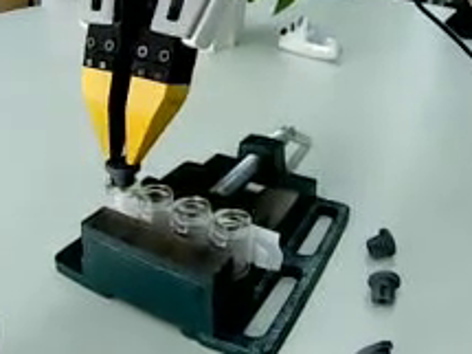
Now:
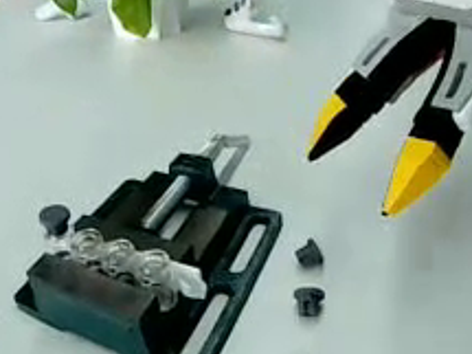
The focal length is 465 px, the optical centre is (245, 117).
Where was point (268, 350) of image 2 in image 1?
[341, 333]
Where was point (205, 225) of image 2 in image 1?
[275, 204]
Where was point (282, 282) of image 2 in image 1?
[352, 270]
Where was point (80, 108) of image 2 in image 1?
hidden
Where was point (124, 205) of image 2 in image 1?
[186, 178]
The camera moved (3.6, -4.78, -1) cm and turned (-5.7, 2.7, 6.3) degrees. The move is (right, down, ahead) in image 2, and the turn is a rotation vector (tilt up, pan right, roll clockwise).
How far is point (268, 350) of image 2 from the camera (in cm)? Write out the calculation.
In image 1: (341, 333)
Lens distortion: too large to triangulate
Estimated depth ≈ 23.5 cm
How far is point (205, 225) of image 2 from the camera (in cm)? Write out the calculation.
In image 1: (275, 204)
Lens distortion: small
Corrected for the turn = (275, 204) rotated by (5.7, -2.7, -6.3) degrees = (260, 154)
Disparity in y = 154 − 225 = -71 px
Pixels from centre = 154 − 117 = 37 px
Depth = (focal length × move down − pixels from centre × move ahead) ÷ disparity = (465 × (-4.78) − 37 × (-1)) ÷ (-71) = (-2222.7 − (-37)) ÷ (-71) = -2185.7 ÷ (-71) = 30.8 cm
